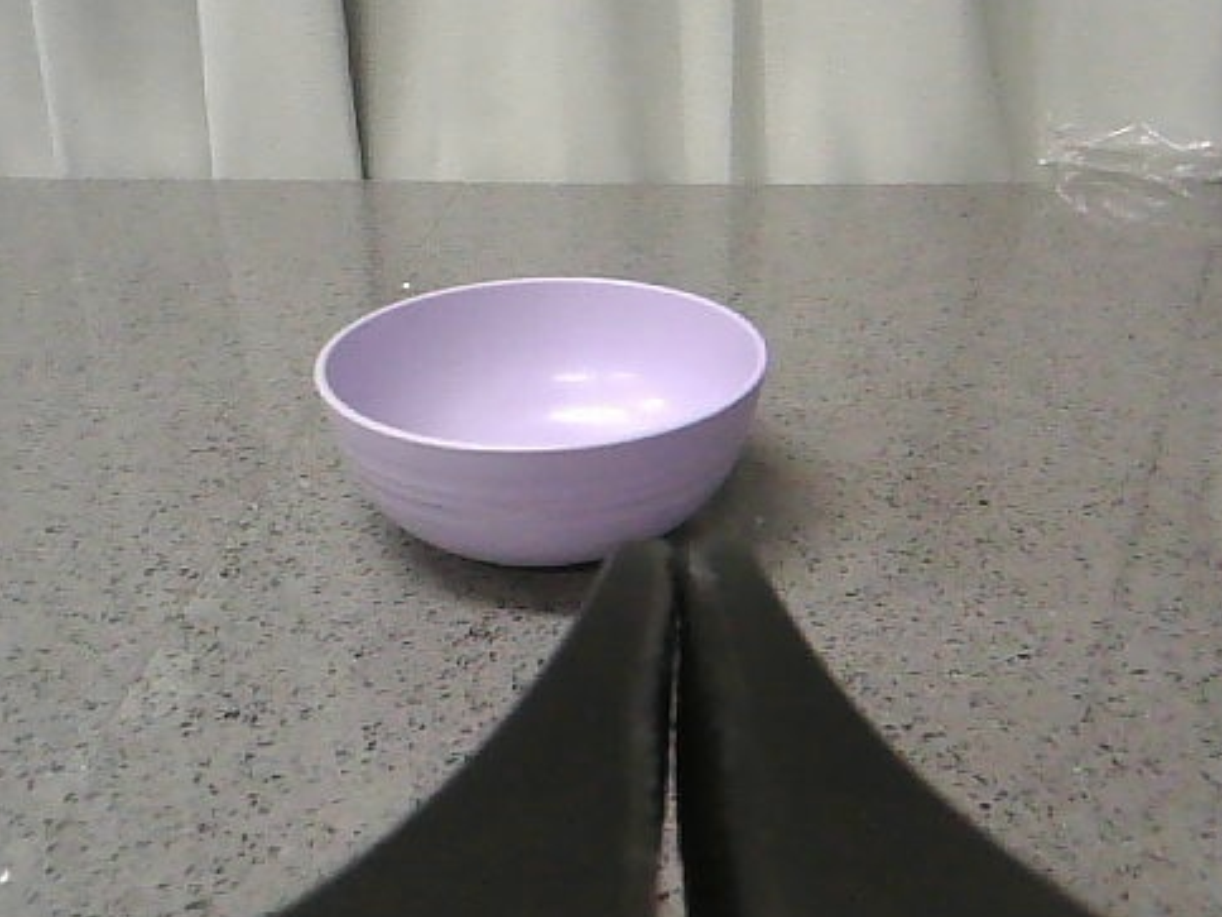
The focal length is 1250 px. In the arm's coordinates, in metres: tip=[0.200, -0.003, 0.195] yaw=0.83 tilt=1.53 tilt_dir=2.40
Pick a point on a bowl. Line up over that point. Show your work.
Bowl: at (541, 415)
Where the gripper would land: below the picture
Error right in the picture ~ -0.041 m
Error up in the picture ~ 0.279 m
Picture right, in the arm's axes = (cos(yaw), sin(yaw)) = (cos(0.83), sin(0.83)) = (0.675, 0.738)
Picture up, in the arm's axes = (-sin(yaw), cos(yaw)) = (-0.738, 0.675)
Move = error right * picture right + error up * picture up = -0.041 * (0.675, 0.738) + 0.279 * (-0.738, 0.675) = (-0.234, 0.158) m
Goal = tip + move = (0.200, -0.003) + (-0.234, 0.158) = (-0.034, 0.155) m
Length of the move = sqrt((-0.234)**2 + 0.158**2) = 0.282 m
Lined up already (within 0.02 m)? 0.282 >= 0.02, so no
